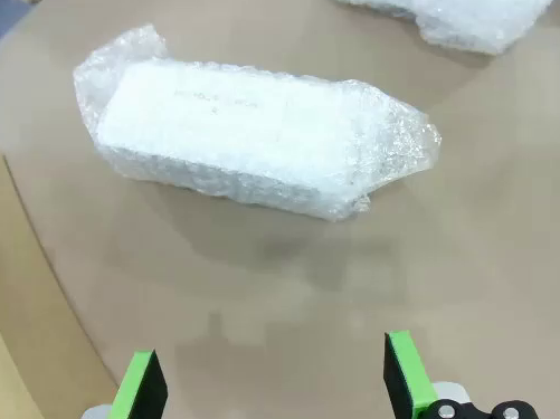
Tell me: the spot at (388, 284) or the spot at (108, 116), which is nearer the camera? spot at (108, 116)
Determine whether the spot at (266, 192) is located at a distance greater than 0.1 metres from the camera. Yes
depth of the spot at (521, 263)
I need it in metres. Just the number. 0.229
